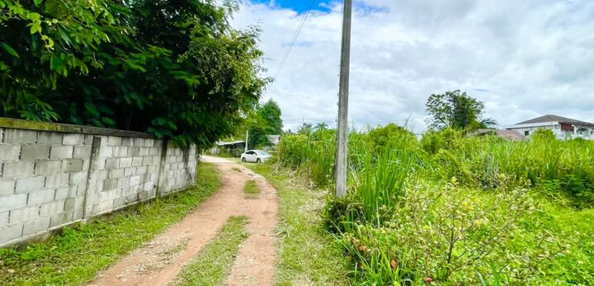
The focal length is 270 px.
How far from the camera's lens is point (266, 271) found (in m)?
3.00

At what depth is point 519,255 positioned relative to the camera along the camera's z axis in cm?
208

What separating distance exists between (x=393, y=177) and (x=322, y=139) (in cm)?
589

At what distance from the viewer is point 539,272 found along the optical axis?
6.41 ft

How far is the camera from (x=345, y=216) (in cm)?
393

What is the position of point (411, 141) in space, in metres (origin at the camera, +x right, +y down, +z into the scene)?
(2.55, -0.03, 5.84)

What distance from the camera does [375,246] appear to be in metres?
2.86

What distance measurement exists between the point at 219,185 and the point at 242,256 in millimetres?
5766

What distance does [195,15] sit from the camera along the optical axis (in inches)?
235

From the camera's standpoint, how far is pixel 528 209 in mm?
1981

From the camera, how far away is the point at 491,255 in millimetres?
2104

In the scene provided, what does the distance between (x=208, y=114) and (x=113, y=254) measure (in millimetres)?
3310

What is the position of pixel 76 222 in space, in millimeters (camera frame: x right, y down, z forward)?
(-2907, 1063, 3781)

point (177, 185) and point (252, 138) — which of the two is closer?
point (177, 185)

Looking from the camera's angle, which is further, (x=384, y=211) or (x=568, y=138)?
(x=568, y=138)

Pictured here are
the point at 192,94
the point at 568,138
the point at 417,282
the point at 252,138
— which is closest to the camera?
the point at 417,282

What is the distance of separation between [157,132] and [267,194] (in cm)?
336

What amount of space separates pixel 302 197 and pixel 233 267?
13.2 ft

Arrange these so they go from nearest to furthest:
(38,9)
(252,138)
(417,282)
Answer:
(417,282) < (38,9) < (252,138)

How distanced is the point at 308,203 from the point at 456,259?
4182mm

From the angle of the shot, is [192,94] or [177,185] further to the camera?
[177,185]

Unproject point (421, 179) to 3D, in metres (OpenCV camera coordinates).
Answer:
(2.04, 0.60, 4.31)

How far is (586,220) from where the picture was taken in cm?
341
